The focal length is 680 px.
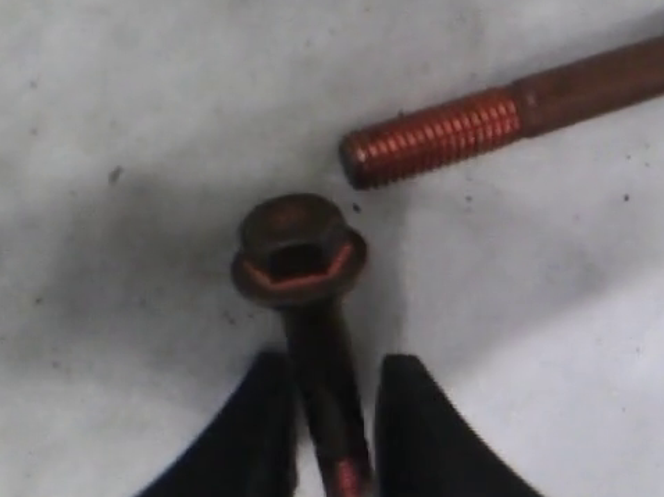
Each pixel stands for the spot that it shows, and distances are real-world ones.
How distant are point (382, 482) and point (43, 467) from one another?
5.2 centimetres

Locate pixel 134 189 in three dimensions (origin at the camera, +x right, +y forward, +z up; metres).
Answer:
(-0.026, 0.090, 0.008)

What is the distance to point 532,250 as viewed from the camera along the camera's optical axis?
4.66 inches

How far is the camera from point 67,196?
0.087 metres

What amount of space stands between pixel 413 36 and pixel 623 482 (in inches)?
4.60

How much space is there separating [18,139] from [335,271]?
0.042 m

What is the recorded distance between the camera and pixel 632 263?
128 mm

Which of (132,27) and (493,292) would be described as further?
(493,292)

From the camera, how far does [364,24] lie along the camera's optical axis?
0.297 ft

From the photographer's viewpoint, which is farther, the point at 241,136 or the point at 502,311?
the point at 502,311

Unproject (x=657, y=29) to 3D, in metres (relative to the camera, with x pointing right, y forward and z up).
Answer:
(0.051, 0.107, 0.034)

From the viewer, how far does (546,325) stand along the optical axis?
5.02 inches

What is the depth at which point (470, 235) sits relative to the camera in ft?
0.368

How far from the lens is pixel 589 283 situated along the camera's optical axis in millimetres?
127

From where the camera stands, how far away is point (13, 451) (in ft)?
0.333

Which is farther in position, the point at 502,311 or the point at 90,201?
the point at 502,311

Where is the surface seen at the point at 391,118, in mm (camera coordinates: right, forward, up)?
(8, 98, 19)

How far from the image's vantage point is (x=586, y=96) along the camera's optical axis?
0.096 metres

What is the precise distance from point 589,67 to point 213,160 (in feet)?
0.177

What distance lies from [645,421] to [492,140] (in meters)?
0.088
